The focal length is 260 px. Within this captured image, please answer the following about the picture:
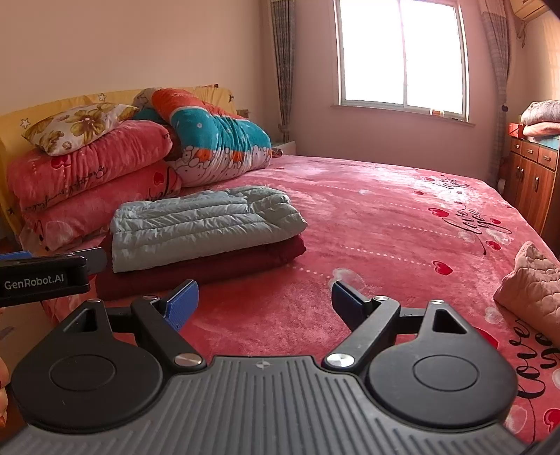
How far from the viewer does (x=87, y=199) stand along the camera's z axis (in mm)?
657

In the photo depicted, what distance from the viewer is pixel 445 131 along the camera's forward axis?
1.943 m

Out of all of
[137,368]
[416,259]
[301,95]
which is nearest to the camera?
[137,368]

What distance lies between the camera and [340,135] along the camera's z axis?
2.412m

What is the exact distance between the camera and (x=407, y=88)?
195.3 cm

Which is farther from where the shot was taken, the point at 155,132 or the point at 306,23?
the point at 306,23

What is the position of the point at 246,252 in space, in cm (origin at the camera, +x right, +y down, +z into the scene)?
(-7.9, 4.6, 58.6)

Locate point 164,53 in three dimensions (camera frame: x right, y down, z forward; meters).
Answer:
(-0.740, -1.124, 1.246)

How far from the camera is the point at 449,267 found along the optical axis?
54.4cm

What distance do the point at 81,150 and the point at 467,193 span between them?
1.570 metres

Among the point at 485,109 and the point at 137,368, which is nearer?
the point at 137,368

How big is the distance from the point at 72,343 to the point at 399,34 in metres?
2.732

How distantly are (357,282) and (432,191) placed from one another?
762 mm

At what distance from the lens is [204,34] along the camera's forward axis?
1.457m

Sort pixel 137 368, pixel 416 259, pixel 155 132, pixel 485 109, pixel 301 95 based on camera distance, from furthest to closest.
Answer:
pixel 301 95, pixel 485 109, pixel 155 132, pixel 416 259, pixel 137 368

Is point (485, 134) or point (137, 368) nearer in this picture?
point (137, 368)

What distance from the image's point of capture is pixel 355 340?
0.070 meters

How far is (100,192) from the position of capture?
0.699 m

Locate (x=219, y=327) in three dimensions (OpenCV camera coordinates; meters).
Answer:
(-0.109, 0.169, 0.433)

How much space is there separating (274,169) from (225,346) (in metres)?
1.123

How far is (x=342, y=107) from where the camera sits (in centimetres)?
226.7

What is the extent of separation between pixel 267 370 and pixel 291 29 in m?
2.753

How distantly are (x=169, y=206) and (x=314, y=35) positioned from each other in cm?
239.2
